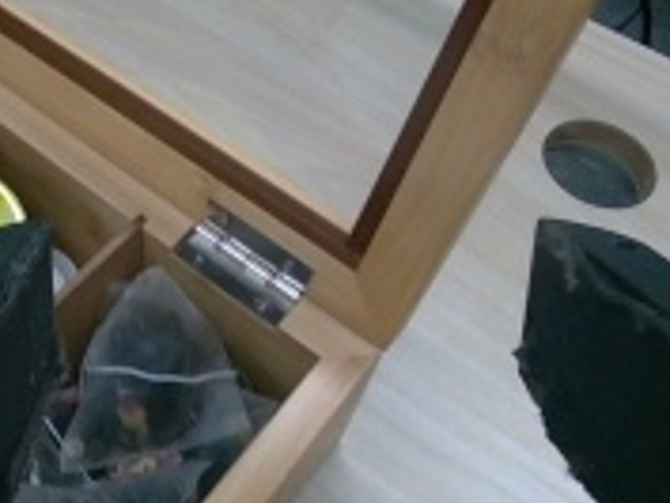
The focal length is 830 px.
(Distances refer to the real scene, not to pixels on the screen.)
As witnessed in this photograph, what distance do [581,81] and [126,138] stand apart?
9.70 inches

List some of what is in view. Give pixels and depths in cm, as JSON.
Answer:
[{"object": "tea bags", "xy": [149, 391], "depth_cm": 22.0}]

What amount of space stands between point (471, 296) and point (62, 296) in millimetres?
170

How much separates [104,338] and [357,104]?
9.4 centimetres

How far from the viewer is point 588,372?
9.1 cm

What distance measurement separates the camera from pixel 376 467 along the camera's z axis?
0.292m

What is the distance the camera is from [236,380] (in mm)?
259

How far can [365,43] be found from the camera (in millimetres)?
212

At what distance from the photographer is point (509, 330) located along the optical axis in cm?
32.9

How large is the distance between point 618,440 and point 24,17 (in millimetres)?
233

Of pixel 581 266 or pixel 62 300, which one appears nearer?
pixel 581 266

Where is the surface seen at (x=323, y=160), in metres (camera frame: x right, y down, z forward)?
(-0.004, -0.025, 0.229)

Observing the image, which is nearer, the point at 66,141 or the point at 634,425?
the point at 634,425

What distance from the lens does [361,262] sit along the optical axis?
22.5 centimetres

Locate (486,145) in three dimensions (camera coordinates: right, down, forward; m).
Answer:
(0.034, -0.024, 0.194)

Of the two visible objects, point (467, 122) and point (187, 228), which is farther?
point (187, 228)

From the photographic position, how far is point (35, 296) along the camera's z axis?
0.228ft

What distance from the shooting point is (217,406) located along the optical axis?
9.07 inches
